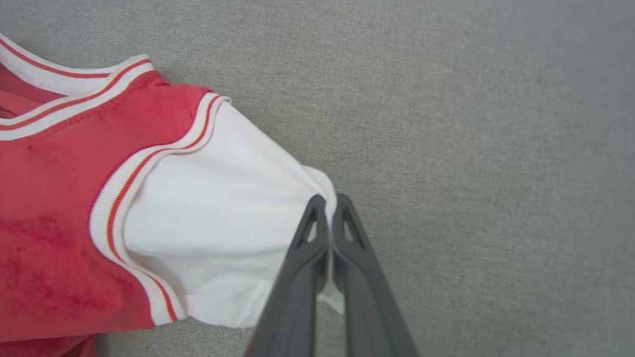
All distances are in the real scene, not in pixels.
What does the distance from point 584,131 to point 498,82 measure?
2.82 inches

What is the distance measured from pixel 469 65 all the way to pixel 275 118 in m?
0.152

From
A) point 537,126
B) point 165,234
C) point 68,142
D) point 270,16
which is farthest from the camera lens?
point 270,16

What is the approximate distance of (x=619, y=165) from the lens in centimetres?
20.1

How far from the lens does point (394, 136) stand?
0.205 m

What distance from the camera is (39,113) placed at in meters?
0.191

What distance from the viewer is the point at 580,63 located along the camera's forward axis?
0.751 ft

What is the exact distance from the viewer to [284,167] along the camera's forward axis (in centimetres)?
13.8

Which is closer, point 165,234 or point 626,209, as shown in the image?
point 165,234

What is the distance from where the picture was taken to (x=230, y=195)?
0.135 meters

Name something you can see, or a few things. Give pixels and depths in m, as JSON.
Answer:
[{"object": "shirt", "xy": [13, 202], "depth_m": 0.159}]

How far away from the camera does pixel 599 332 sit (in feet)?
0.549

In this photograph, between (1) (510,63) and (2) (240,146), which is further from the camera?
(1) (510,63)

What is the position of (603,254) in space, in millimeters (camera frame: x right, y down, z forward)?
(186, 49, 181)

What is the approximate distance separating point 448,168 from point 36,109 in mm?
274

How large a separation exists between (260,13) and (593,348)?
0.327m

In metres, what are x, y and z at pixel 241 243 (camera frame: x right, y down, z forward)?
(-0.033, 0.028, 0.131)

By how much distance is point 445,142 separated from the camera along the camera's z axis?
0.203 meters
